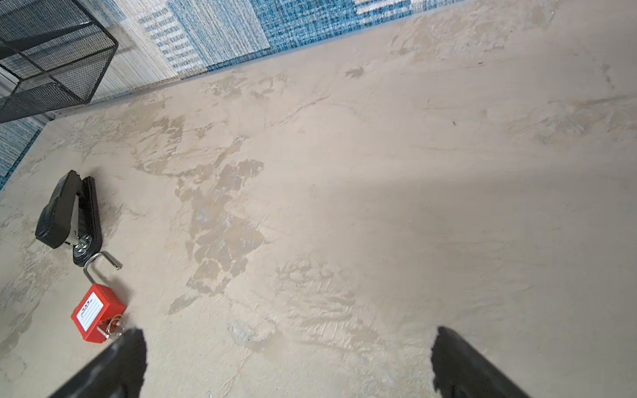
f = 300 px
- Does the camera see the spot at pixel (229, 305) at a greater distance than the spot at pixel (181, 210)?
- nope
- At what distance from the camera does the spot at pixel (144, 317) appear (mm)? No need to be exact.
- 292 mm
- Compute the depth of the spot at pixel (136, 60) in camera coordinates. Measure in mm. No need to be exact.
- 506 mm
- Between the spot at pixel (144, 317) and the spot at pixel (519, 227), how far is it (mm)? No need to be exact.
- 338 mm
